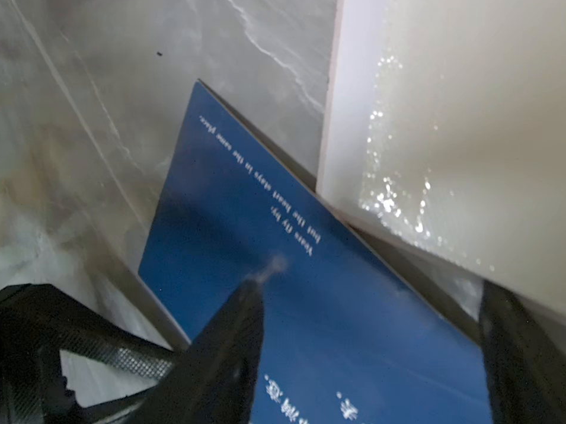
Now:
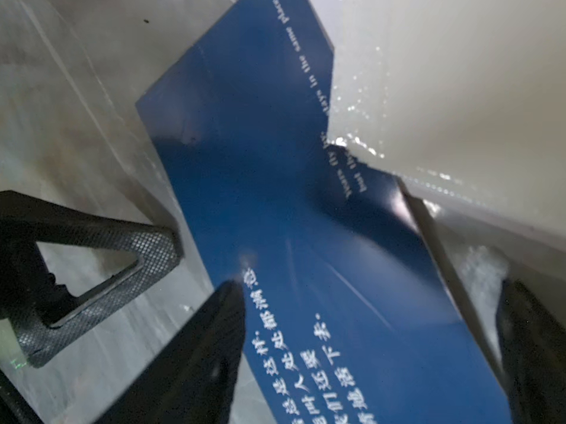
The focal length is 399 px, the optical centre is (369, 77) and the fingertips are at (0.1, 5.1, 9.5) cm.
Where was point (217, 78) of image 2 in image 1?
[235, 122]
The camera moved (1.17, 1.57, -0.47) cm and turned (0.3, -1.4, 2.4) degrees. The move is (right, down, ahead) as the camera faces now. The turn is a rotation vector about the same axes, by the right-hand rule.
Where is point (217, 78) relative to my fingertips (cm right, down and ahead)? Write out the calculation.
Match in image 1: (235, 122)
Lens distortion: small
With the camera's turn undone = (235, 122) rotated by (-0.3, 1.4, -2.4) degrees = (248, 129)
Disparity in y = 129 − 78 = 51 px
Pixels from centre = 129 − 77 = 52 px
Depth = (focal length × move down − pixels from centre × move ahead) ÷ disparity = (399 × 1.57 − 52 × (-0.47)) ÷ 51 = (626.43 − (-24.44)) ÷ 51 = 650.87 ÷ 51 = 12.8 cm
Right of the camera = (x − centre x) × depth ÷ focal length = (217 − 369) × 12.8 ÷ 399 = -4.9 cm
Down from the camera = (y − centre y) × depth ÷ focal length = (78 − 77) × 12.8 ÷ 399 = 0.0 cm
Offset = (right, down, depth) − fingertips = (-4.9, 0.0, 12.8) − (0.1, 5.1, 9.5) = (-5.0, -5.1, 3.3) cm
Would closing now pinch that exact spot? no
